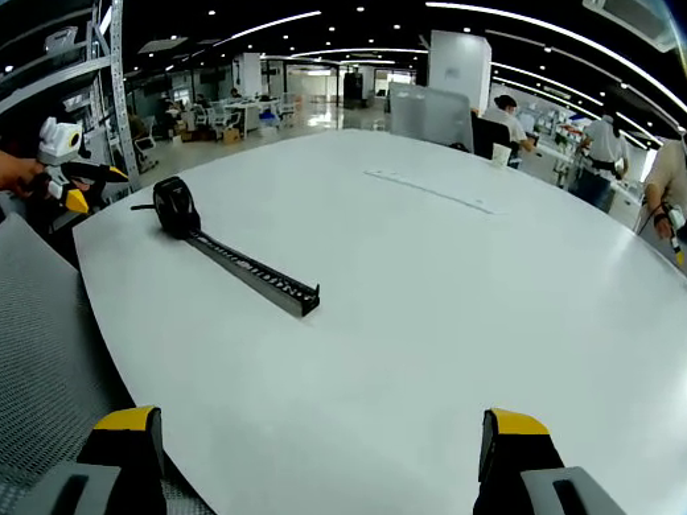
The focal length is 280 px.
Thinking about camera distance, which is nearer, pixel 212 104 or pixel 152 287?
pixel 152 287

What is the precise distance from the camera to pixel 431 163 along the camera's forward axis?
0.66 metres

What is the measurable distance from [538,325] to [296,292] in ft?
0.84

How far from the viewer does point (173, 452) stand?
0.428 feet

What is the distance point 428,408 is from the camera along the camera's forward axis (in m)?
0.18

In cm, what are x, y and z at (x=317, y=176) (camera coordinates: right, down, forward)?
(-4.9, -16.0, 53.4)

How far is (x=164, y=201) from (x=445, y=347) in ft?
1.35

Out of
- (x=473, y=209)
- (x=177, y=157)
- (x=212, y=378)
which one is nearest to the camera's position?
(x=212, y=378)

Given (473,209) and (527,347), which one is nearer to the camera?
(527,347)

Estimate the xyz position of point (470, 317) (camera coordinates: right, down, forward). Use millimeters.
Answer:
(126, 57, 251)

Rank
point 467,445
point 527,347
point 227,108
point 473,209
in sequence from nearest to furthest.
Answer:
1. point 467,445
2. point 527,347
3. point 473,209
4. point 227,108

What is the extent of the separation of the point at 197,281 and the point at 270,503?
235mm

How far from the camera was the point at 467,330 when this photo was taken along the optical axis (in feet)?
0.78

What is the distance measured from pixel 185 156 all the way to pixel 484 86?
4.50m

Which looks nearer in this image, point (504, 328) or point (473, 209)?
point (504, 328)

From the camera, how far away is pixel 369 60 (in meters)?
4.48

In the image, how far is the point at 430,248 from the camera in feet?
1.12

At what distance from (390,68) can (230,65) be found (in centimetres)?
330.1

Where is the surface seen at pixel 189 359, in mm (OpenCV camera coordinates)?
(-128, 85, 197)

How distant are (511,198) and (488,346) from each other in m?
0.43

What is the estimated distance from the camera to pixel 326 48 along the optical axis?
4548 millimetres

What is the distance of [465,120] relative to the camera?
1155mm

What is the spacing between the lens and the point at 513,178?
0.65 meters
